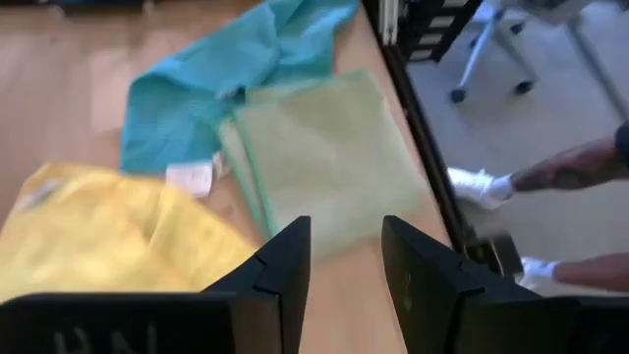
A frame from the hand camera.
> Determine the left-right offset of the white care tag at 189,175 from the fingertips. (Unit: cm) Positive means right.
-15.3
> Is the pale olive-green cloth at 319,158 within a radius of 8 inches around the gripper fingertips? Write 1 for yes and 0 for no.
0
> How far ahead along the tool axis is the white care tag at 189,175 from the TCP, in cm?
23.6
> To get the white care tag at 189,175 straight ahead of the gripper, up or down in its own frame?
down
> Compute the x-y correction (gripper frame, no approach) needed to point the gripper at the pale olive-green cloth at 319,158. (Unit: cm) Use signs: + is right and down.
(-0.8, 5.2)
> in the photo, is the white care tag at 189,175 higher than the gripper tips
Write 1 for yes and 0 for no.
1
